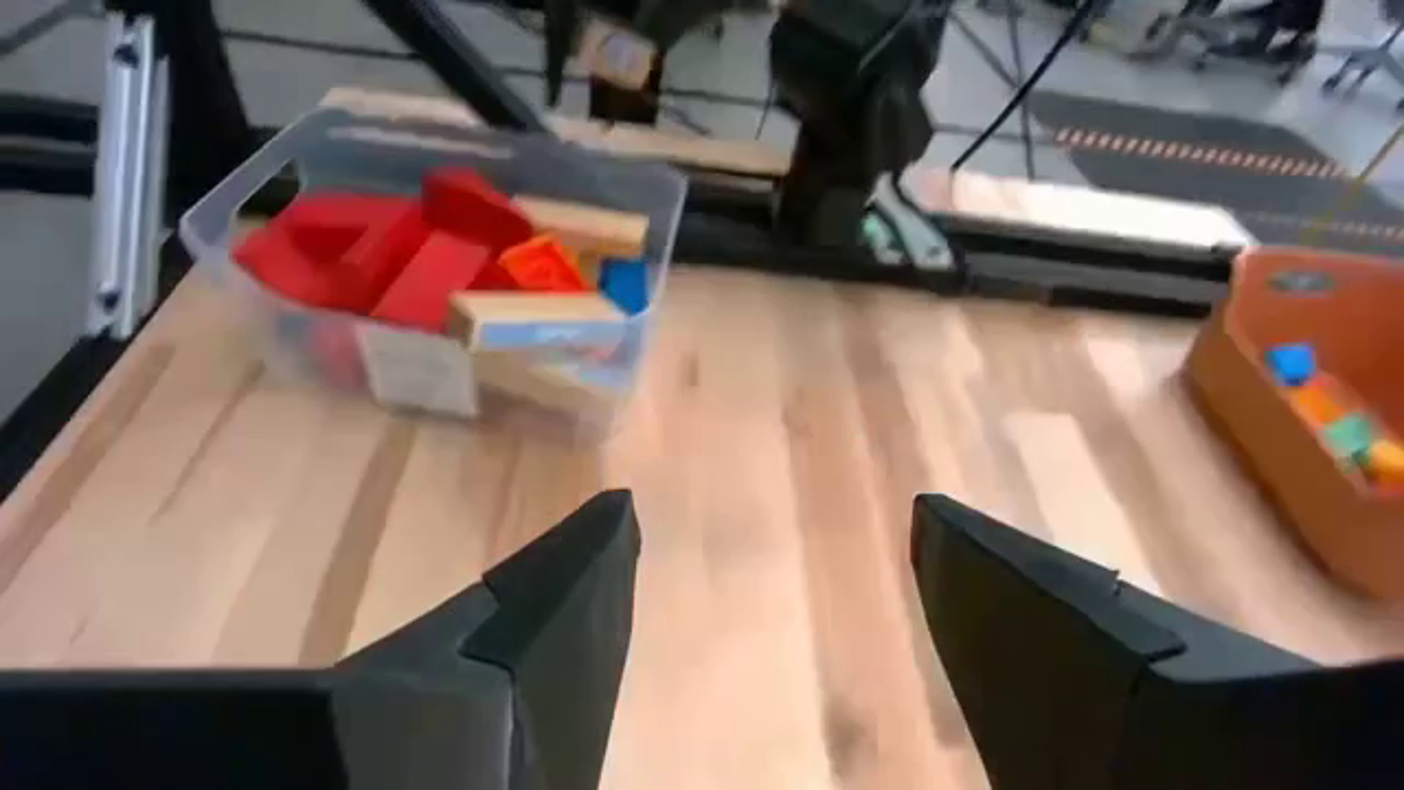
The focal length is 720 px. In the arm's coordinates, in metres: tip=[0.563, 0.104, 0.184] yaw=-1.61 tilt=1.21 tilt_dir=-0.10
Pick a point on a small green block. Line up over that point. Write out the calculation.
Small green block: pixel (1348, 431)
Spot straight below the gripper: below the picture
Gap right in the picture ≈ 0.365 m
Gap up in the picture ≈ 0.212 m
Picture right, in the arm's axes = (cos(yaw), sin(yaw)) = (cos(-1.61), sin(-1.61)) = (-0.039, -0.999)
Picture up, in the arm's axes = (-sin(yaw), cos(yaw)) = (0.999, -0.039)
Move = gap right · picture right + gap up · picture up = 0.365 · (-0.039, -0.999) + 0.212 · (0.999, -0.039) = (0.198, -0.373) m
Target = tip + move = (0.563, 0.104) + (0.198, -0.373) = (0.761, -0.269) m
Distance to move = √(0.198² + (-0.373)²) = 0.422 m
Lined up already (within 0.02 m)? 0.422 ≥ 0.02, so no
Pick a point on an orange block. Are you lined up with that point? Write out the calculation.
Orange block: pixel (538, 262)
Spot straight below the gripper: below the picture
Gap right in the picture ≈ -0.080 m
Gap up in the picture ≈ 0.231 m
Picture right, in the arm's axes = (cos(yaw), sin(yaw)) = (cos(-1.61), sin(-1.61)) = (-0.039, -0.999)
Picture up, in the arm's axes = (-sin(yaw), cos(yaw)) = (0.999, -0.039)
Move = gap right · picture right + gap up · picture up = -0.080 · (-0.039, -0.999) + 0.231 · (0.999, -0.039) = (0.234, 0.071) m
Target = tip + move = (0.563, 0.104) + (0.234, 0.071) = (0.797, 0.175) m
Distance to move = √(0.234² + 0.071²) = 0.245 m
Lined up (within 0.02 m)? 0.245 ≥ 0.02, so no
